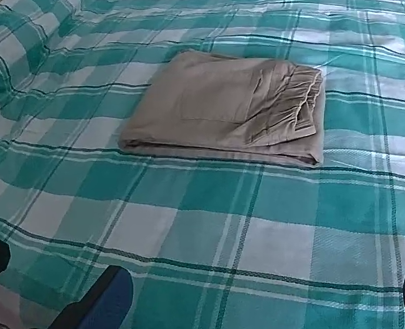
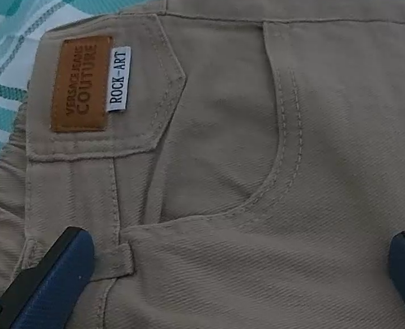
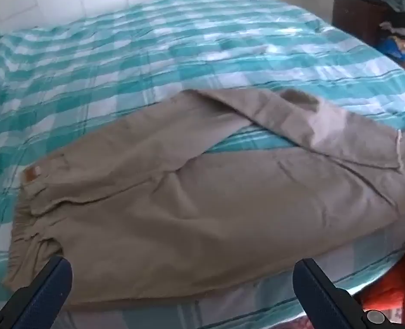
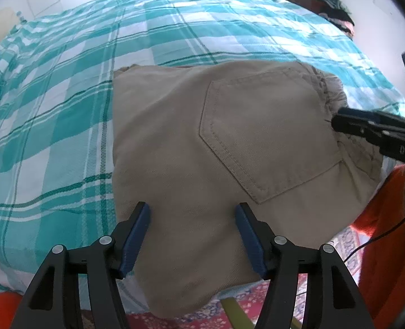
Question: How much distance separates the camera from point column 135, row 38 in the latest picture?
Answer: about 288 mm

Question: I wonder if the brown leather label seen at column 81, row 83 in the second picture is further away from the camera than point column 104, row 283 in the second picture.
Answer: yes

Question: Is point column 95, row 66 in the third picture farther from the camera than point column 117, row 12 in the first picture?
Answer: no

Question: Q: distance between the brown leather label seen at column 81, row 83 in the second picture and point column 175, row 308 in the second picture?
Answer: about 99 mm

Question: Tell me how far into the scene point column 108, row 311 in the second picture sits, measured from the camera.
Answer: about 98 mm

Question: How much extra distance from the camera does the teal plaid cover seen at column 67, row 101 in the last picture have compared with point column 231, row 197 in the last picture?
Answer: about 98 mm

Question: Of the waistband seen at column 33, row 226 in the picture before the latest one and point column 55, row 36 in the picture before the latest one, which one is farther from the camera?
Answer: point column 55, row 36 in the picture before the latest one

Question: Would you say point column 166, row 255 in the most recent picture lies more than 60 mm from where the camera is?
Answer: yes

